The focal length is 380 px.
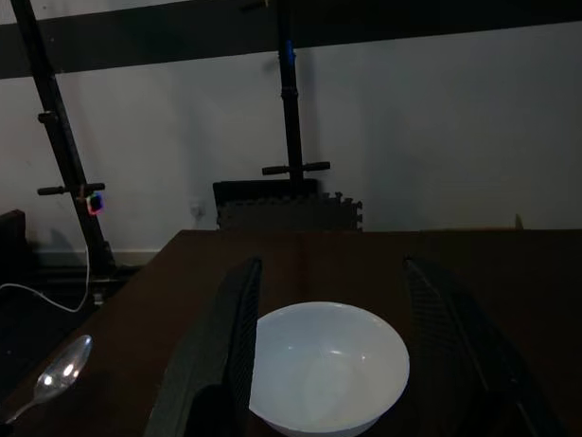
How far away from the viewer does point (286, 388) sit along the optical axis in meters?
0.314

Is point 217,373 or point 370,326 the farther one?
point 370,326

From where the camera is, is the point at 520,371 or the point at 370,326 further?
the point at 370,326

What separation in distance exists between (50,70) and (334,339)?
1.352 meters

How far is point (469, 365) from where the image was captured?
0.070m

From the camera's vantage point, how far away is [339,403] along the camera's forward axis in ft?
0.984

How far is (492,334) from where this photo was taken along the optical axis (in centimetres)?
7.4

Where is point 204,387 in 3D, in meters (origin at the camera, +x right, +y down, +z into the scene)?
(-0.014, 0.028, 0.064)

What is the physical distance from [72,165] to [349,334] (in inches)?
51.66

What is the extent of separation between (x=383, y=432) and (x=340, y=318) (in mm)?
101

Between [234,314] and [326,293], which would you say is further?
[326,293]

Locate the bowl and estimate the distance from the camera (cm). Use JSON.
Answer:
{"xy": [328, 369], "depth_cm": 33.4}

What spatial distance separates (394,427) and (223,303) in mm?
256

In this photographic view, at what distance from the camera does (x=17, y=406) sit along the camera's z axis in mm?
319

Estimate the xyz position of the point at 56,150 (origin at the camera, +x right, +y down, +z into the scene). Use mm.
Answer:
(-796, -231, 1294)

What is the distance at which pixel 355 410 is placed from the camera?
0.952 ft

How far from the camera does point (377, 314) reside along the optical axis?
409 mm

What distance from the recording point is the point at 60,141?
4.215 ft
